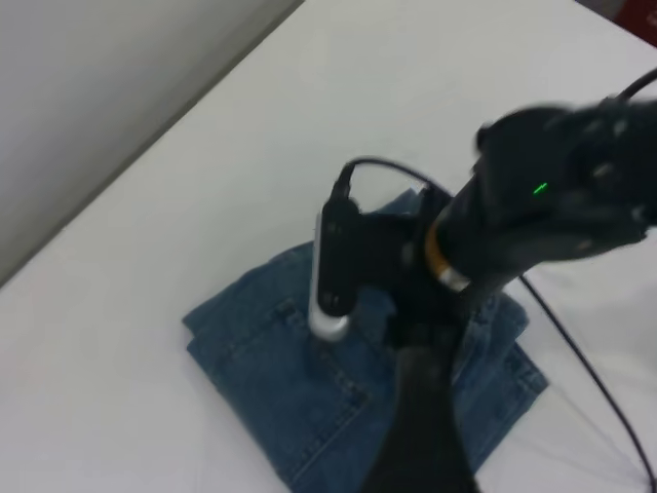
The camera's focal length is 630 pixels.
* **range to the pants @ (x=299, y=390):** 54.5cm.
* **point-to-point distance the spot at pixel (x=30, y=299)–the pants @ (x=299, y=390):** 28.0cm.
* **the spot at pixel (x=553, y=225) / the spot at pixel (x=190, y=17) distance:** 55.0cm.
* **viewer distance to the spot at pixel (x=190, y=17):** 70.8cm.
